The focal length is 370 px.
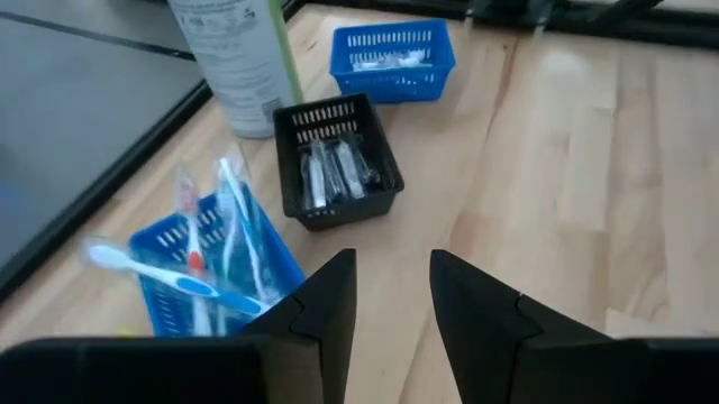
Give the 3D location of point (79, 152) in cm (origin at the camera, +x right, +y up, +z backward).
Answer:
(-137.2, 26.0, -174.2)

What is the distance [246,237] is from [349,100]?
0.665 ft

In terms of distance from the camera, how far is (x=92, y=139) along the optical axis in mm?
1792

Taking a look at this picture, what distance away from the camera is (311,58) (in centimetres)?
56.7

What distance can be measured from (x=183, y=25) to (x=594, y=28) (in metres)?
0.55

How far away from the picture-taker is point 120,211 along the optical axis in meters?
0.42

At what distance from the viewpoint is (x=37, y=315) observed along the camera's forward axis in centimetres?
34.8

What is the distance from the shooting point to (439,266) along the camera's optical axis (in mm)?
94

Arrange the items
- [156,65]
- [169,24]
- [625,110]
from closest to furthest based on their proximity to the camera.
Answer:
[625,110]
[156,65]
[169,24]

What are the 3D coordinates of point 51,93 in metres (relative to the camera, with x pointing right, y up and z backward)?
(-1.778, 0.640, -2.054)

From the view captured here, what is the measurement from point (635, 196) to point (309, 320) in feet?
1.38

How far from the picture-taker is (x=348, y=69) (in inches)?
20.08

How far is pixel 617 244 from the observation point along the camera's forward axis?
340mm

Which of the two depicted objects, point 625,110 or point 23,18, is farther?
point 23,18

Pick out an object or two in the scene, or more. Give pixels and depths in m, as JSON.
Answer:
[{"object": "black basket", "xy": [343, 208], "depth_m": 0.334}]

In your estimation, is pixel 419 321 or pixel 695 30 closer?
pixel 419 321

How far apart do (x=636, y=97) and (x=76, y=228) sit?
68.7cm

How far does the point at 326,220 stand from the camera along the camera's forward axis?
352 mm
